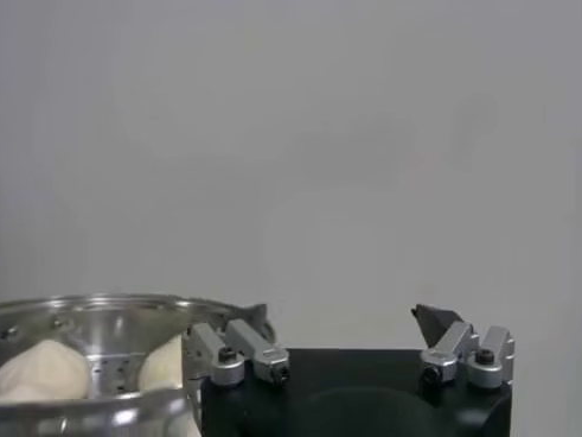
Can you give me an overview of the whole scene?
A plain grey wall fills most of the view. At the lower left is a shiny metal container with holes in it and pale, rounded buns inside. A black gripper with silver jointed fingers reaches in from the bottom edge.
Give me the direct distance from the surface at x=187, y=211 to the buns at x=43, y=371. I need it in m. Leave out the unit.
0.395
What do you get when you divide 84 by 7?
12
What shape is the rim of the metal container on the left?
Round
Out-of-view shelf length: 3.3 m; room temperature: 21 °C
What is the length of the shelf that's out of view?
The shelf is 3.3 m long.
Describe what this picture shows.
A black gripper with silver metal joints is seen beside a shiny metal steamer-like container holding pale buns, in front of a plain grey wall.
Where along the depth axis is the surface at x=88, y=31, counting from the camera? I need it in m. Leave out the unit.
0.862
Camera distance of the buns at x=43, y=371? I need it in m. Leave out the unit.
0.360
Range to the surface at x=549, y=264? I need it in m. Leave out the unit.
0.458
